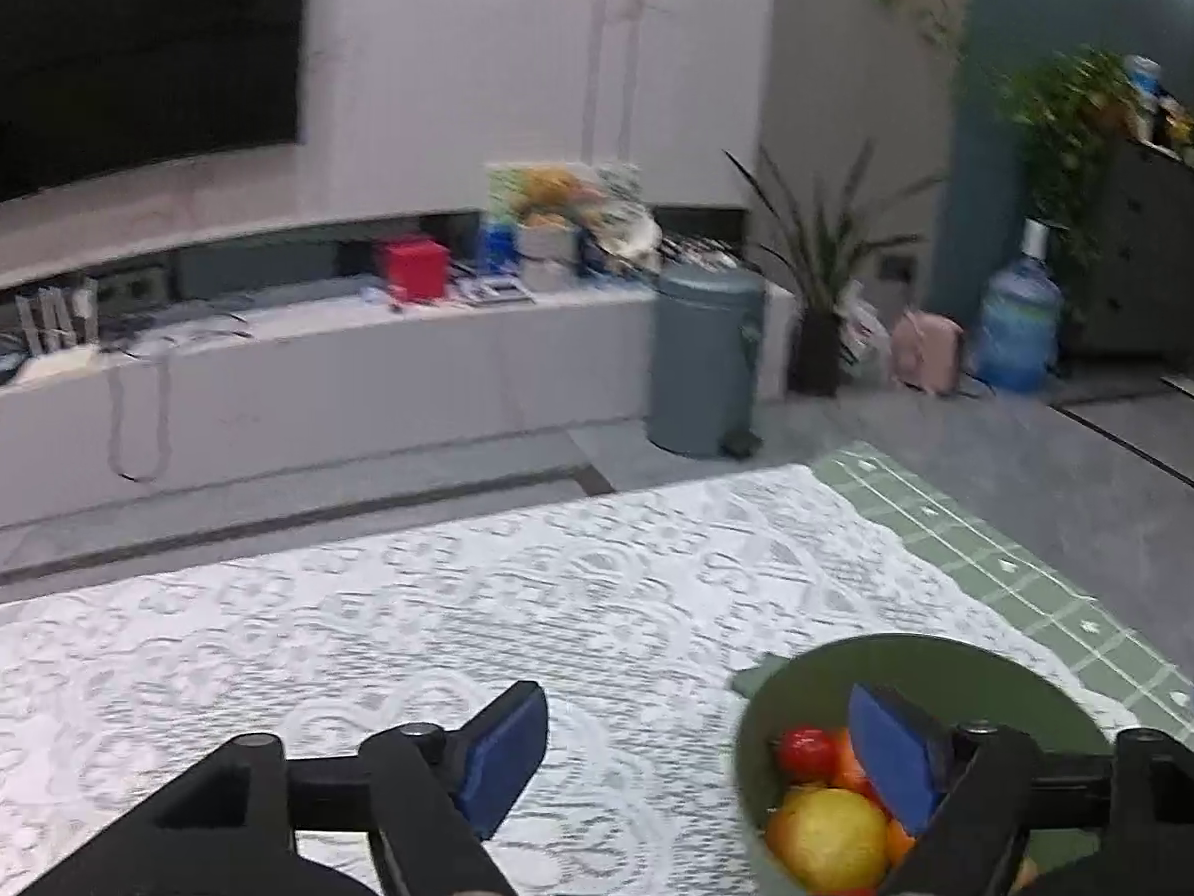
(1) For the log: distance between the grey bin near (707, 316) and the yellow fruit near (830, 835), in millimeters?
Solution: Roughly 1358 mm.
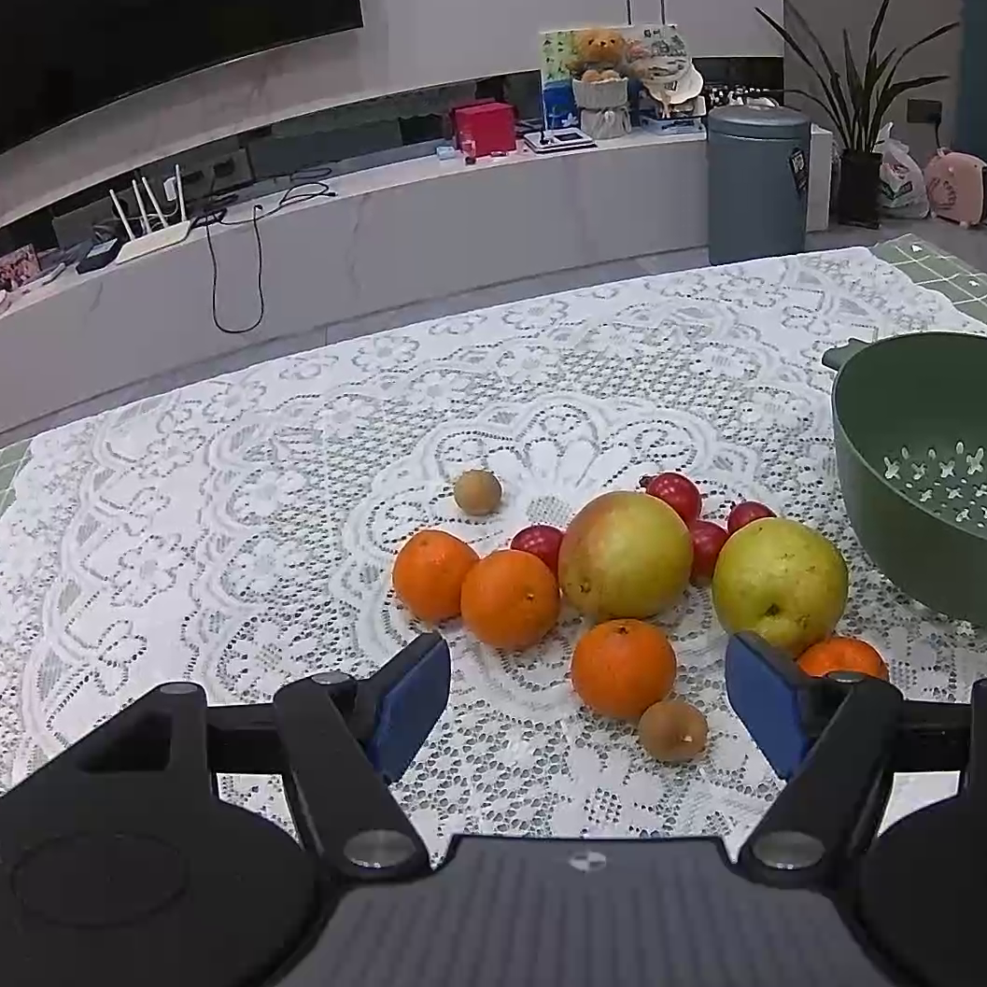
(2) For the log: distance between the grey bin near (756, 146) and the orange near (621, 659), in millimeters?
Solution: Roughly 1460 mm.
